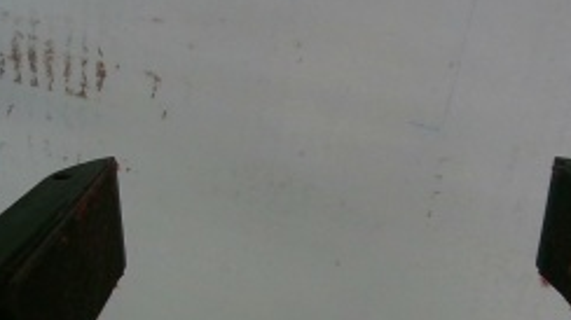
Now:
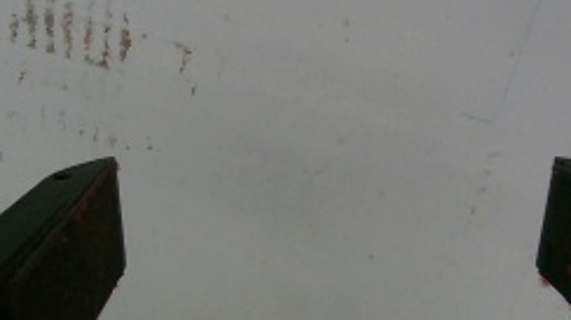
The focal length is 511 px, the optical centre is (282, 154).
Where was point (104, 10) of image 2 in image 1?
[80, 45]
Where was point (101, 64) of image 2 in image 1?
[80, 94]
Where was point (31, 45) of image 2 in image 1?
[17, 80]
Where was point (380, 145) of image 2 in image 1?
[337, 157]
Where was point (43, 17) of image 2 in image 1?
[26, 54]
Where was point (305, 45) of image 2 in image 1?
[262, 67]
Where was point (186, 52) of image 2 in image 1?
[155, 79]
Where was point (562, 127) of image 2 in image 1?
[504, 130]
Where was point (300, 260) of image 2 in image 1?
[272, 270]
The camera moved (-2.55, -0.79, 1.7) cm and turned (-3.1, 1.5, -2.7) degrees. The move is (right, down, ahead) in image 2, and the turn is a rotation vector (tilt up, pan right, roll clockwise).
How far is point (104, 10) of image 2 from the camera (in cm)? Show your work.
Match in image 1: (80, 45)
Lens distortion: small
Without the rotation = (80, 45) rotated by (3.1, -1.5, 2.7) degrees = (68, 4)
Disparity in x = 68 − 104 = -36 px
Pixels from centre = 68 − 282 = -214 px
Depth = (focal length × move right − pixels from centre × move ahead) / disparity = (511 × (-2.55) − (-214) × 1.7) / (-36) = (-1303.05 − (-363.8)) / (-36) = -939.25 / (-36) = 26.1 cm
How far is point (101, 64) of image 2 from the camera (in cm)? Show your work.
Match in image 1: (80, 94)
Lens distortion: small
Without the rotation = (80, 94) rotated by (3.1, -1.5, 2.7) degrees = (66, 55)
Disparity in x = 66 − 101 = -35 px
Pixels from centre = 66 − 282 = -216 px
Depth = (focal length × move right − pixels from centre × move ahead) / disparity = (511 × (-2.55) − (-216) × 1.7) / (-35) = (-1303.05 − (-367.2)) / (-35) = -935.85 / (-35) = 26.7 cm
